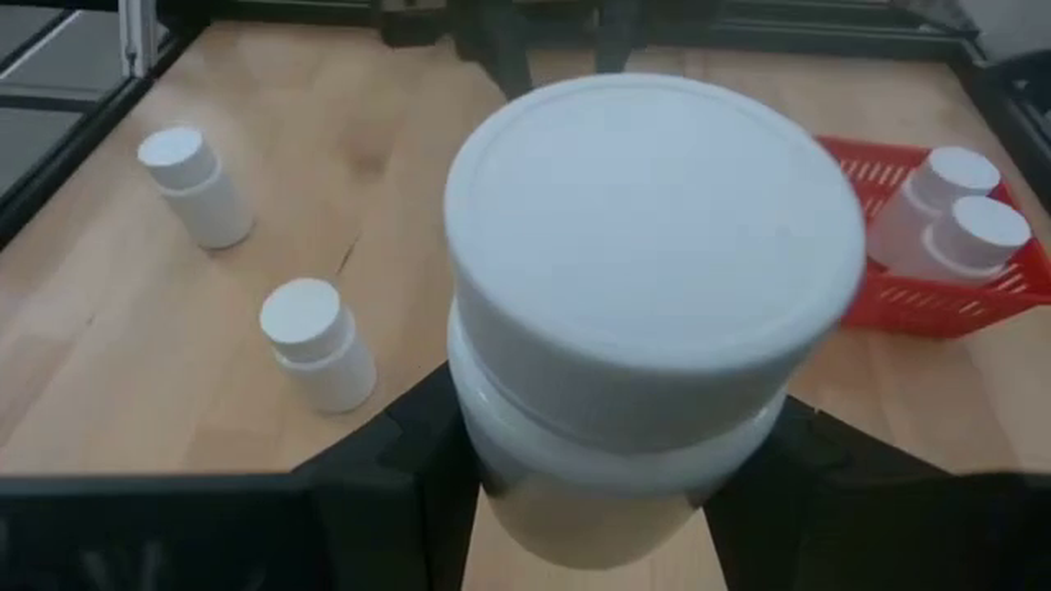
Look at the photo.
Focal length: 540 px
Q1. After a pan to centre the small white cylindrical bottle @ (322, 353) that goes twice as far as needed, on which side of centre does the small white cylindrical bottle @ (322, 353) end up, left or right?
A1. right

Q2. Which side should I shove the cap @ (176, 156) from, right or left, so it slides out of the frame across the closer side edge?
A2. right

